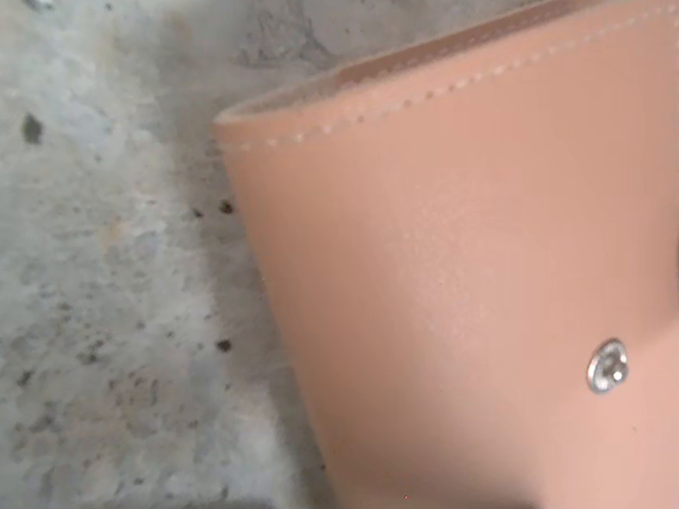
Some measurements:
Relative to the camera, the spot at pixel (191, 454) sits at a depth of 3.5 in.
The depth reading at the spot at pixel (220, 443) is 3.6 in.
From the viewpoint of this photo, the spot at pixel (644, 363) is 4.1 in away.
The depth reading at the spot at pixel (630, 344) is 4.0 in.
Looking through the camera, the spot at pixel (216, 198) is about 3.3 in away.
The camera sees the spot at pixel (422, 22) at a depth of 3.7 in.
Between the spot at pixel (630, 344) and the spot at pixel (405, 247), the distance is 2.1 in.
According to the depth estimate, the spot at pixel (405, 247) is 3.0 in from the camera.
